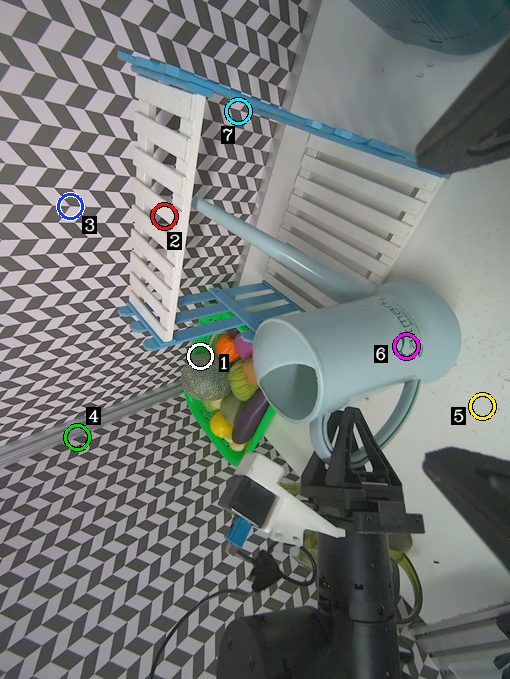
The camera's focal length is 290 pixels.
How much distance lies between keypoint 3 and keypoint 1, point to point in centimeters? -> 34.2 cm.
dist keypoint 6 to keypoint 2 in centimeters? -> 25.9 cm.
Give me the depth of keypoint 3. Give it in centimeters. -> 41.1 cm.
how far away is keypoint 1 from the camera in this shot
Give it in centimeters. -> 63.2 cm.
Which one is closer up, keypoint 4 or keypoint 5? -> Keypoint 5.
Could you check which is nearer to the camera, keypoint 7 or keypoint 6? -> Keypoint 6.
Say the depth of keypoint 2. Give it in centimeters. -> 29.5 cm.
